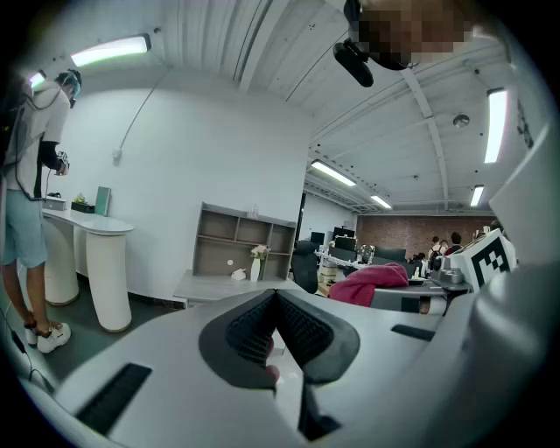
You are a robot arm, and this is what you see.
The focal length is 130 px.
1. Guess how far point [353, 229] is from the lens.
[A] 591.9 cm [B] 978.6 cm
[A] 591.9 cm
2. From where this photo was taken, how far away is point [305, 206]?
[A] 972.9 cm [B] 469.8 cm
[B] 469.8 cm
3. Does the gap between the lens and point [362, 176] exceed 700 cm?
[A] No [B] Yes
[A] No
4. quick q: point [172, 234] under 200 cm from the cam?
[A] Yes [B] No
[A] Yes
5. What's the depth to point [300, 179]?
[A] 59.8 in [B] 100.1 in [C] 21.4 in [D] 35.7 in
[A] 59.8 in
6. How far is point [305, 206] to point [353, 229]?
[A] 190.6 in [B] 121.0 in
[B] 121.0 in
